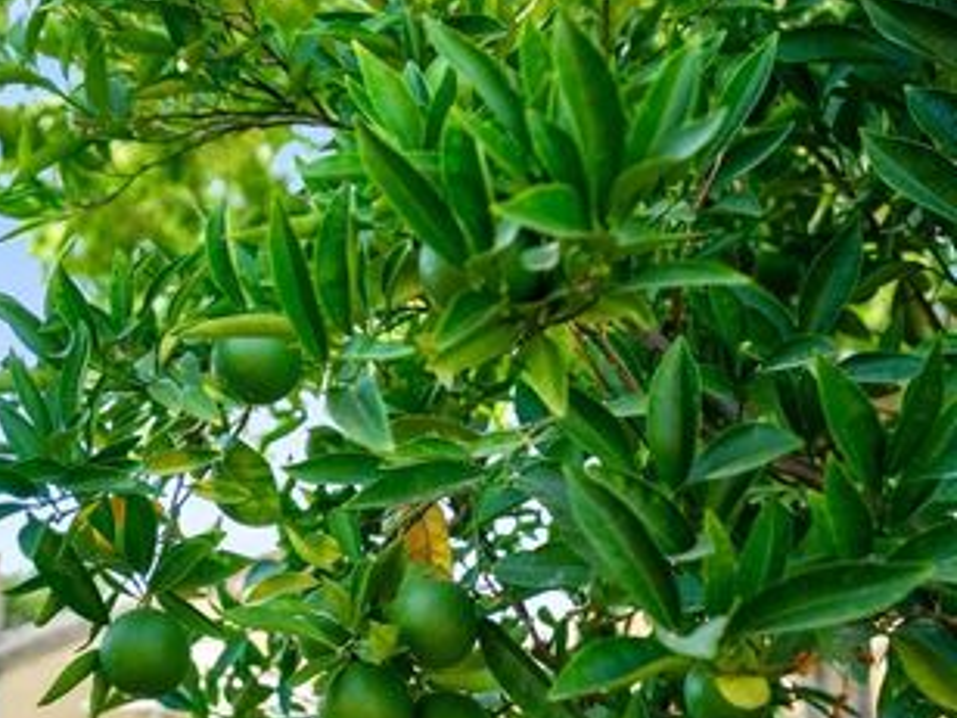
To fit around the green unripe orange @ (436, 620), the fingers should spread 0.2 feet.
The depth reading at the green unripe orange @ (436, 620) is 5.2 feet.
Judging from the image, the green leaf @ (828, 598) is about 0.4 feet long.
